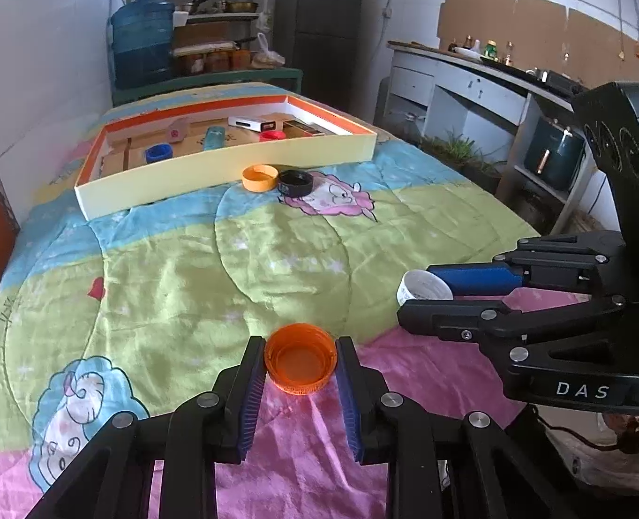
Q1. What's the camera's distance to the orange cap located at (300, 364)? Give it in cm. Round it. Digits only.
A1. 12

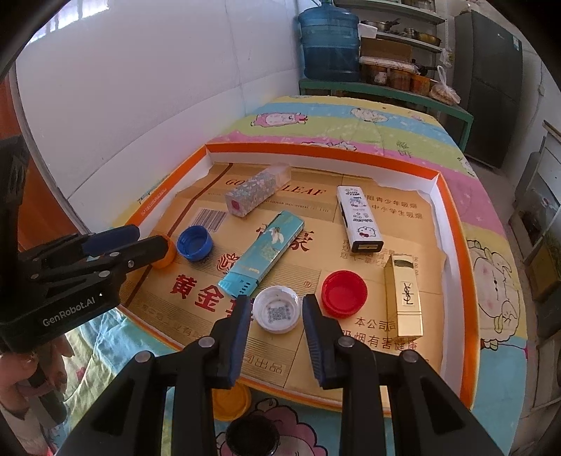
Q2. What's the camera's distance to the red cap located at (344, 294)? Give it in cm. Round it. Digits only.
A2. 14

